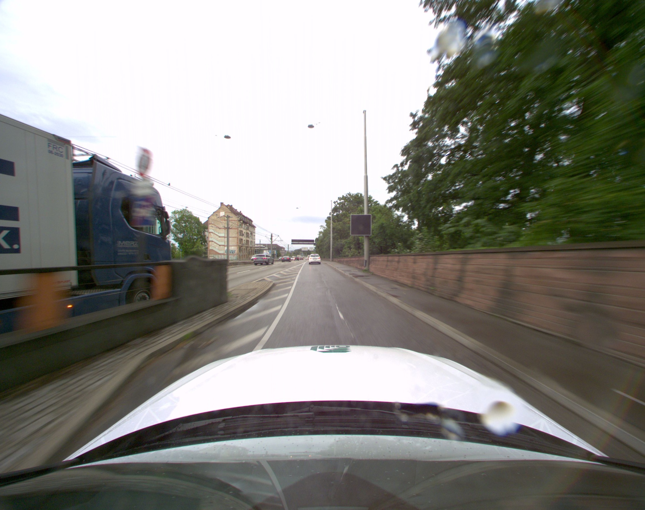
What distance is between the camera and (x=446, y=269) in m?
7.32

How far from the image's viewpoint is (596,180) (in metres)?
4.99

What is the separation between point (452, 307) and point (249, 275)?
13627 millimetres

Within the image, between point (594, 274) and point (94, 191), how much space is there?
929 centimetres

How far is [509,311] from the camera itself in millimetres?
4816

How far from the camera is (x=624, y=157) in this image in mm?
4274

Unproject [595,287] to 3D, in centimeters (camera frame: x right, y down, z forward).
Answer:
(378, 47, 339)

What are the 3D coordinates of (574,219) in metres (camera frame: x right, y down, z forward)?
(4.83, -0.66, 4.71)

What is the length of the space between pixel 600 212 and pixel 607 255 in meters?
1.55

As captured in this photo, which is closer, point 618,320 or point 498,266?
point 618,320

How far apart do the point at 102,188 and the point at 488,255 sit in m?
9.00

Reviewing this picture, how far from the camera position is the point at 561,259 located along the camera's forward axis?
3.93 meters

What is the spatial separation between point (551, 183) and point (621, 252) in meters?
2.76

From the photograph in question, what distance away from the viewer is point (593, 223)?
14.2 feet

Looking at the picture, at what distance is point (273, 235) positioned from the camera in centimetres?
7008

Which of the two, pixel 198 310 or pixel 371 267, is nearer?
pixel 198 310

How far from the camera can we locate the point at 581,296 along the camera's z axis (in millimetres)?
3580

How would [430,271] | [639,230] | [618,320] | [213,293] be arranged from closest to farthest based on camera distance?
[618,320] < [639,230] < [213,293] < [430,271]

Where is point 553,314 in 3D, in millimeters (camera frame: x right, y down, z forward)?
(3732, 997, 3981)

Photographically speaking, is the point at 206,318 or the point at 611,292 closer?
the point at 611,292

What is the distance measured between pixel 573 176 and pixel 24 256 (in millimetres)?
10193

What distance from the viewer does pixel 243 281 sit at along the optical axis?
1400 centimetres

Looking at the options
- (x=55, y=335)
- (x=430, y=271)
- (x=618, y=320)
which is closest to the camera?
(x=55, y=335)
